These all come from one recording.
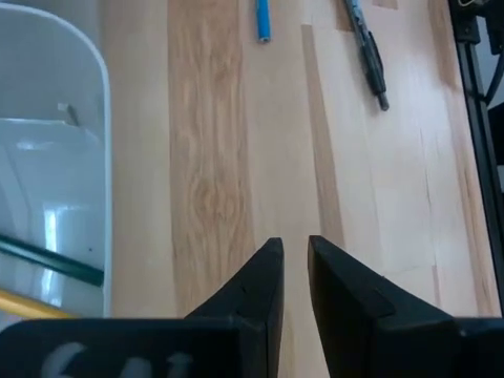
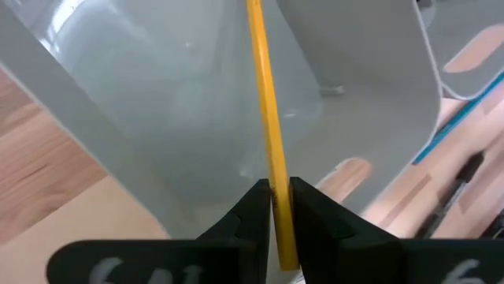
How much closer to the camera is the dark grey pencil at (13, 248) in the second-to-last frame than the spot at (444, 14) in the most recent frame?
4.3 centimetres.
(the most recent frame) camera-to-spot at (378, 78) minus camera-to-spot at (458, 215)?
Roughly -15.7 centimetres.
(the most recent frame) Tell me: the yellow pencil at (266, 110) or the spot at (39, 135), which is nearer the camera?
The yellow pencil at (266, 110).
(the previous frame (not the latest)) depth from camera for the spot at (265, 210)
Roughly 20.5 centimetres.
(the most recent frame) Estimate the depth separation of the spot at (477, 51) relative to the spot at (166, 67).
Roughly 11.2 centimetres.
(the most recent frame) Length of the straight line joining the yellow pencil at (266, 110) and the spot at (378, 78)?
Roughly 7.3 centimetres.
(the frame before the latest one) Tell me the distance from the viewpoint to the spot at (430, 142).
Roughly 25.2 centimetres.
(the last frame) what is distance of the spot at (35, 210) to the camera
Roughly 13.3 centimetres.
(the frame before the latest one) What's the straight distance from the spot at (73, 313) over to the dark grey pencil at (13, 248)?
Roughly 4.1 centimetres.
